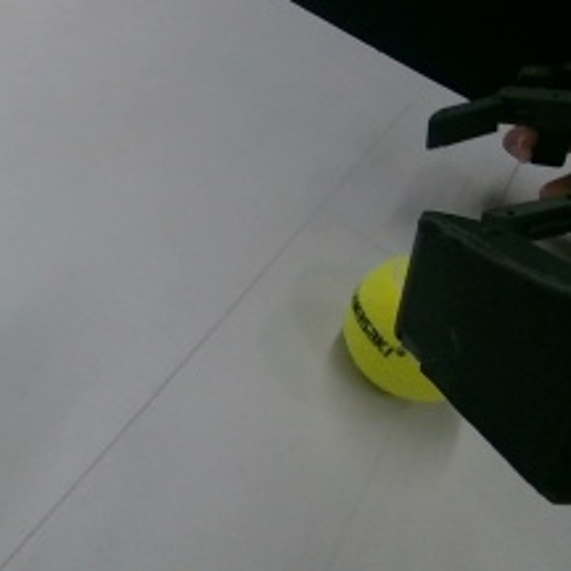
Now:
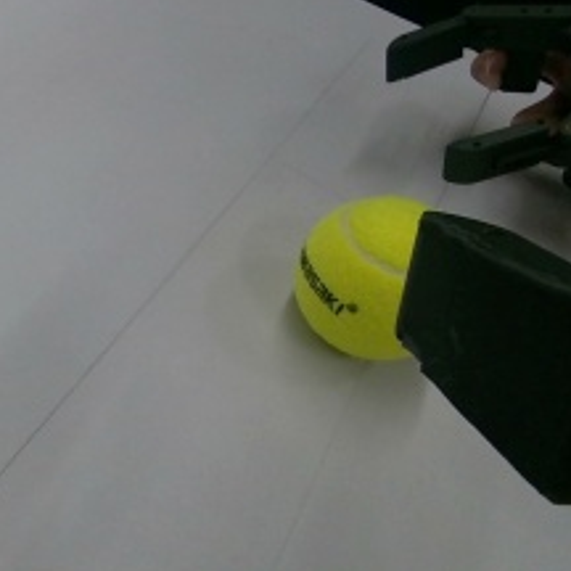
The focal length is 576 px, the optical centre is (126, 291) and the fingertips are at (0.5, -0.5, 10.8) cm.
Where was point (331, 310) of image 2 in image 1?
[381, 353]
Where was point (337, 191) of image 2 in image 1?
[378, 243]
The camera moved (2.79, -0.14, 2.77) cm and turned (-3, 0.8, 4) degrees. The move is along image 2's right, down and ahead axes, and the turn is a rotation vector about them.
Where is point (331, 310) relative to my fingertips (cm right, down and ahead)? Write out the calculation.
In image 1: (381, 353)
Lens distortion: small
With the camera's turn undone = (381, 353) rotated by (3, -0.8, -4) degrees = (373, 305)
Shift in x = 373 - 331 = 42 px
Pixels from centre = 373 - 126 = 247 px
Depth = (focal length × move right - pixels from centre × move ahead) / shift = (576 × 2.79 - 247 × 2.77) / 42 = (1607.04 - 684.19) / 42 = 922.85 / 42 = 22.0 cm
Right of the camera = (x - centre x) × depth / focal length = (331 - 126) × 22.0 / 576 = 7.8 cm
Down from the camera = (y - centre y) × depth / focal length = (310 - 291) × 22.0 / 576 = 0.7 cm
Offset = (right, down, depth) - fingertips = (7.8, 0.7, 22.0) - (0.5, -0.5, 10.8) = (7.3, 1.2, 11.2) cm
If I closed now, would that point be between the fingertips? no
